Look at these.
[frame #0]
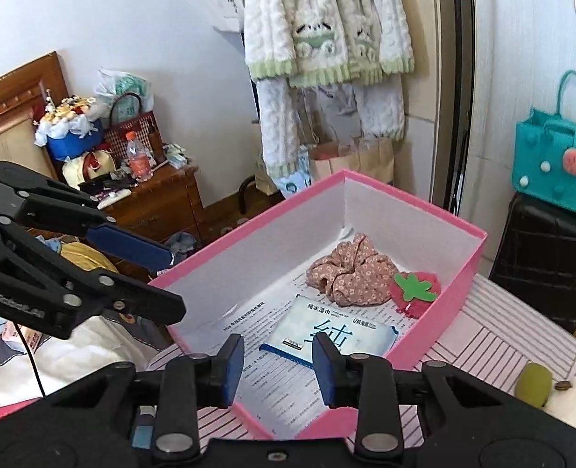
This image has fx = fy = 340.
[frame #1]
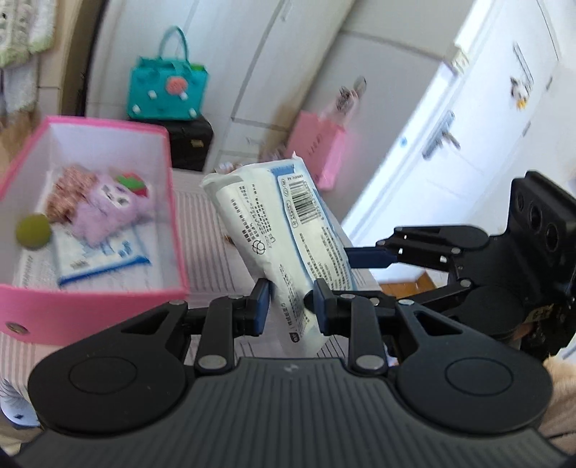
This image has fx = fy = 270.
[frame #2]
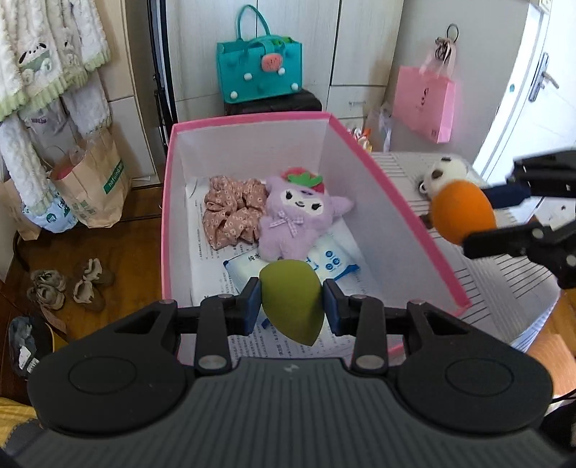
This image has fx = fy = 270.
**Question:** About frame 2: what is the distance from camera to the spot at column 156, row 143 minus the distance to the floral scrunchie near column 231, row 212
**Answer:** ~90.8 cm

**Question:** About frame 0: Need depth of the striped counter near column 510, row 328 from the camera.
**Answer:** ~34.6 cm

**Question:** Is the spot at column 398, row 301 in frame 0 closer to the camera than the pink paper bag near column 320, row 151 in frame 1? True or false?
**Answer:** true

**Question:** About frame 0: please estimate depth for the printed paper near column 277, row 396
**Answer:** ~31.9 cm

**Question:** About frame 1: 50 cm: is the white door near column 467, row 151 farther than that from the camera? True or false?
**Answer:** true

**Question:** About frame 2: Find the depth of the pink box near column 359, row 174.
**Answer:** ~29.4 cm

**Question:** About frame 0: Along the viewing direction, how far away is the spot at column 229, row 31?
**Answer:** ~129.8 cm

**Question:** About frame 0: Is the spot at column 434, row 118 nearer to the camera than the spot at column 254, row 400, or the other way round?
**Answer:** the spot at column 254, row 400

